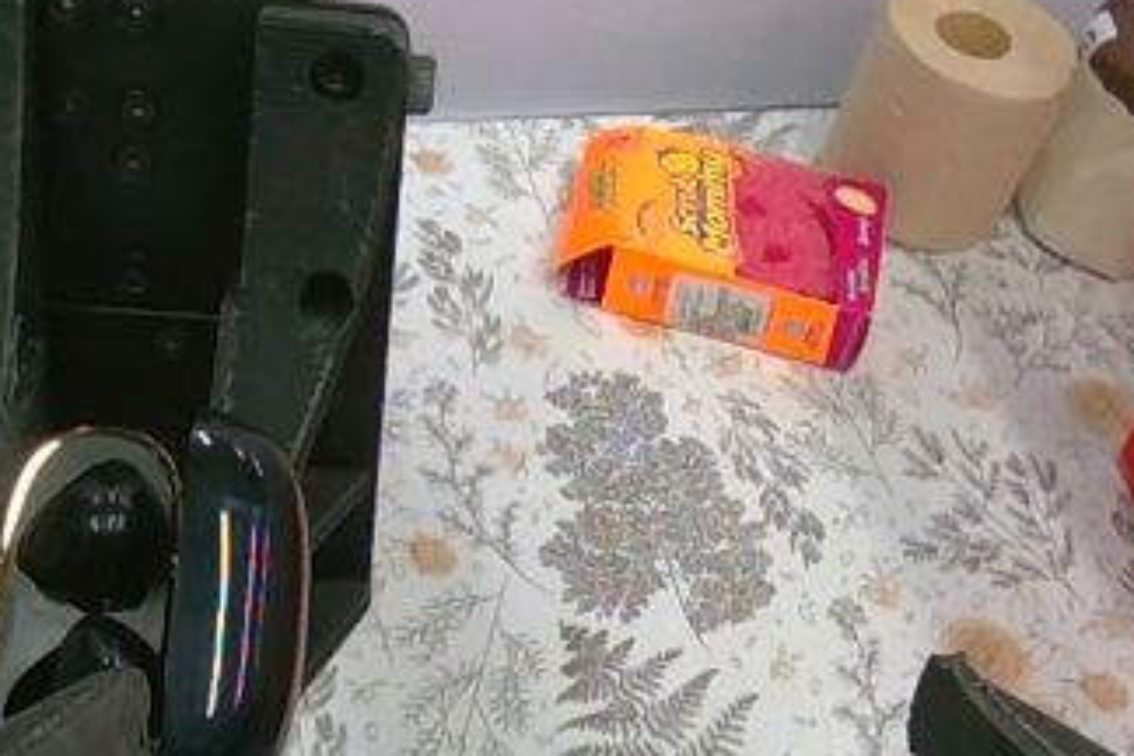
Please work out how wide the earbud is. Tell me briefly.

Maybe 1.8 cm.

Report the depth value at the earbud. Tell me briefly.

Around 17.1 cm.

Along the viewing direction, how far away is the open case? Tell me briefly.

About 16.0 cm from the camera.

